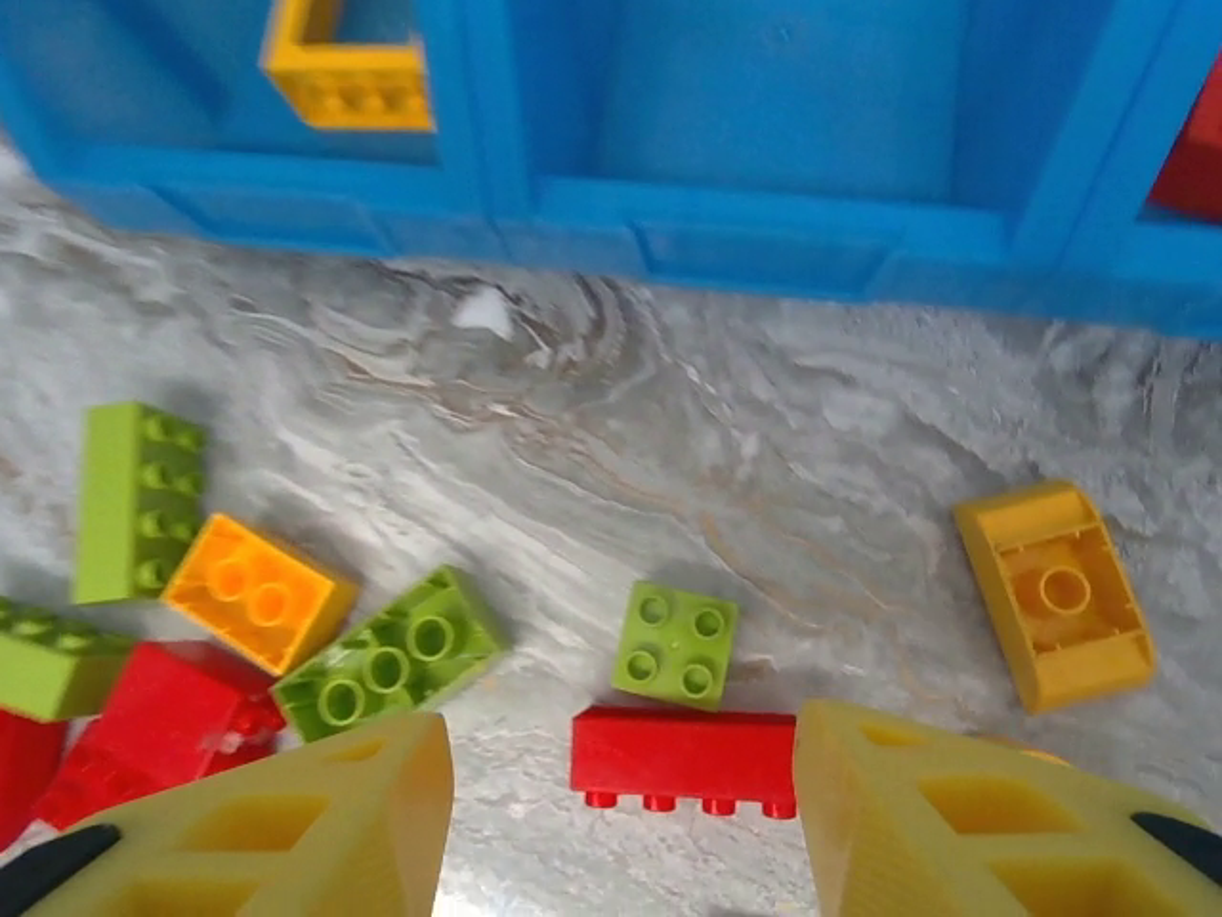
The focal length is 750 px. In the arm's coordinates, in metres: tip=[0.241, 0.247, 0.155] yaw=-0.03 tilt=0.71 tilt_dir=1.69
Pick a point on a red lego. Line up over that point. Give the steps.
Red lego: at (718, 759)
Going straight down, the gripper lands at: (679, 693)
Error right in the image ≈ 0.009 m
Error up in the image ≈ -0.016 m
Image right, in the arm's axes = (cos(yaw), sin(yaw)) = (cos(-0.03), sin(-0.03)) = (1.000, -0.030)
Image up, in the arm's axes = (-sin(yaw), cos(yaw)) = (0.030, 1.000)
Move = error right × image right + error up × image up = 0.009 × (1.000, -0.030) + (-0.016) × (0.030, 1.000) = (0.009, -0.016) m
New position = tip + move = (0.241, 0.247) + (0.009, -0.016) = (0.250, 0.231) m
Distance to move = √(0.009² + (-0.016)²) = 0.018 m
Lined up before moving (within 0.02 m)? 0.018 < 0.02, so yes
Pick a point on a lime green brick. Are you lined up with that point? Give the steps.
Lime green brick: at (142, 486)
Going straight down, the gripper lands at: (679, 693)
Error right in the image ≈ -0.167 m
Error up in the image ≈ 0.066 m
Image right, in the arm's axes = (cos(yaw), sin(yaw)) = (cos(-0.03), sin(-0.03)) = (1.000, -0.030)
Image up, in the arm's axes = (-sin(yaw), cos(yaw)) = (0.030, 1.000)
Move = error right × image right + error up × image up = -0.167 × (1.000, -0.030) + 0.066 × (0.030, 1.000) = (-0.165, 0.071) m
New position = tip + move = (0.241, 0.247) + (-0.165, 0.071) = (0.076, 0.318) m
Distance to move = √((-0.165)² + 0.071²) = 0.180 m
Lined up (within 0.02 m)? 0.180 ≥ 0.02, so no
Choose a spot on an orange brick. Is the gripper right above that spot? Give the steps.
Orange brick: at (249, 587)
Going straight down, the gripper lands at: (679, 693)
Error right in the image ≈ -0.132 m
Error up in the image ≈ 0.034 m
Image right, in the arm's axes = (cos(yaw), sin(yaw)) = (cos(-0.03), sin(-0.03)) = (1.000, -0.030)
Image up, in the arm's axes = (-sin(yaw), cos(yaw)) = (0.030, 1.000)
Move = error right × image right + error up × image up = -0.132 × (1.000, -0.030) + 0.034 × (0.030, 1.000) = (-0.131, 0.038) m
New position = tip + move = (0.241, 0.247) + (-0.131, 0.038) = (0.110, 0.285) m
Distance to move = √((-0.131)² + 0.038²) = 0.136 m
Lined up (within 0.02 m)? 0.136 ≥ 0.02, so no
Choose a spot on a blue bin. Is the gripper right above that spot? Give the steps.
Blue bin: at (927, 151)
Going straight down, the gripper lands at: (679, 693)
Error right in the image ≈ 0.093 m
Error up in the image ≈ 0.177 m
Image right, in the arm's axes = (cos(yaw), sin(yaw)) = (cos(-0.03), sin(-0.03)) = (1.000, -0.030)
Image up, in the arm's axes = (-sin(yaw), cos(yaw)) = (0.030, 1.000)
Move = error right × image right + error up × image up = 0.093 × (1.000, -0.030) + 0.177 × (0.030, 1.000) = (0.098, 0.174) m
New position = tip + move = (0.241, 0.247) + (0.098, 0.174) = (0.339, 0.421) m
Distance to move = √(0.098² + 0.174²) = 0.200 m
Lined up (within 0.02 m)? 0.200 ≥ 0.02, so no
